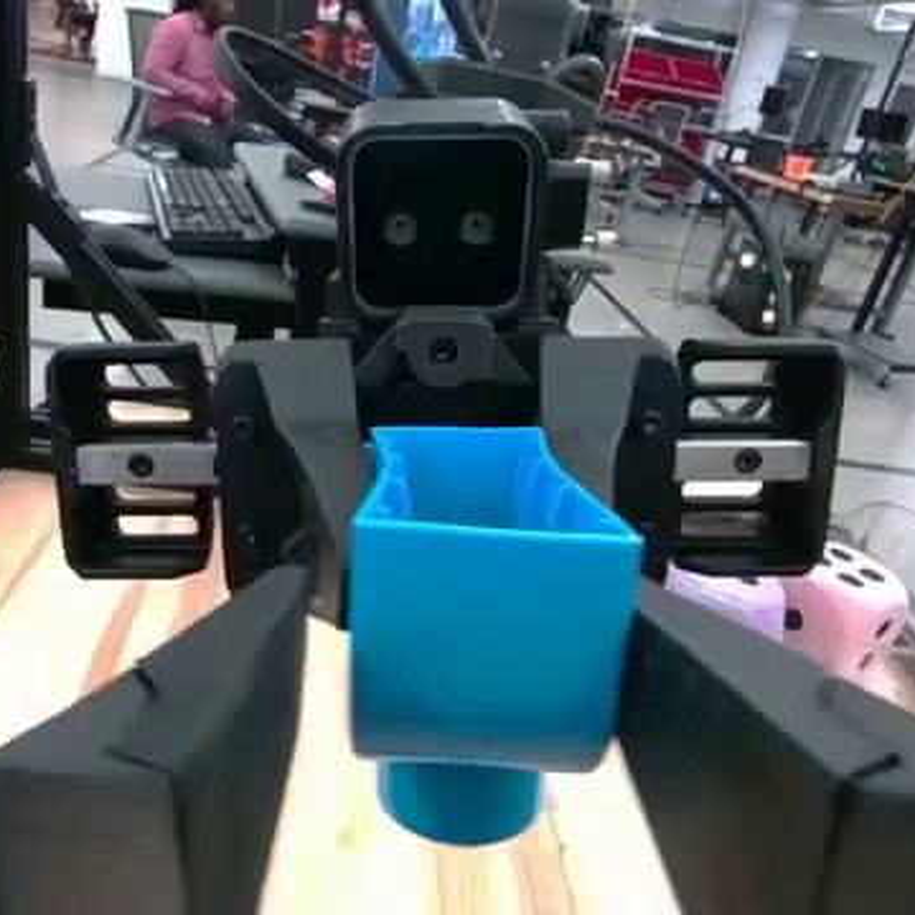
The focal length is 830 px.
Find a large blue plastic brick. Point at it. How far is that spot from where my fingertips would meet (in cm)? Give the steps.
Where the fingertips would meet: at (456, 606), depth ≈ 10.9 cm
Large blue plastic brick: at (496, 560), depth ≈ 9.0 cm
Forward = object depth − fingertip depth = 9.0 − 10.9 = -1.9 cm
Right of the fingertips ≈ 0.3 cm
Down from the fingertips ≈ -0.8 cm
Distance = √(forward² + right² + down²) = √((-1.9)² + 0.3² + (-0.8)²) = 2.1 cm
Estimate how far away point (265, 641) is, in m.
0.08
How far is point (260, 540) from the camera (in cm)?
18.3
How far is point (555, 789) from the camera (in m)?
0.48
